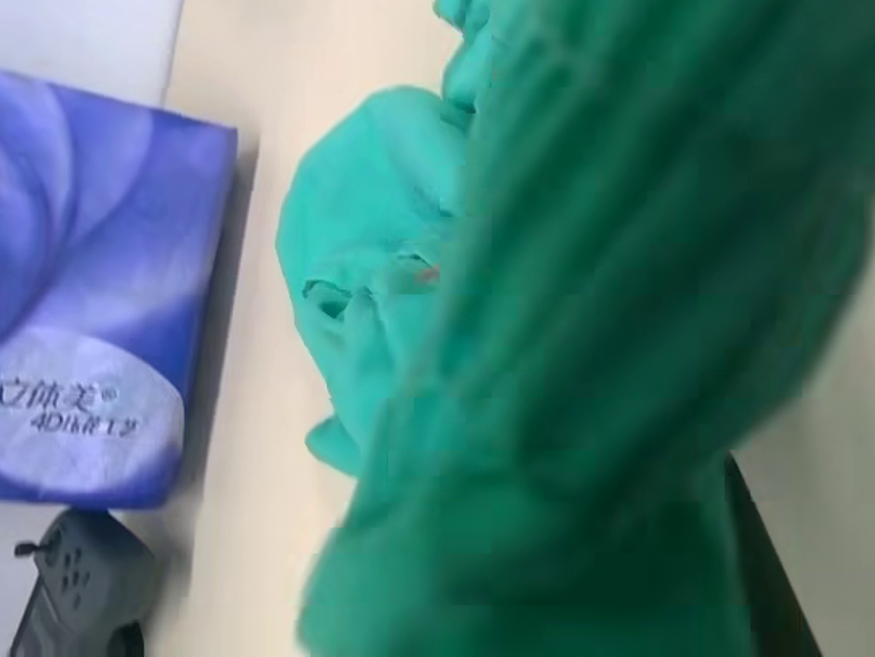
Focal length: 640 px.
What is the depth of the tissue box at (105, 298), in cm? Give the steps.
Physical span ≈ 24.0 cm
Edge pixels: (105, 99), (105, 507)
Span in the image = 507 - 99 = 408 px
Depth = focal length × physical span / span in the image = 640 × 24.0 / 408 = 37.6 cm
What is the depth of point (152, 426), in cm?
36.1
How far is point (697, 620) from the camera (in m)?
0.06
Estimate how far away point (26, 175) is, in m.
0.36
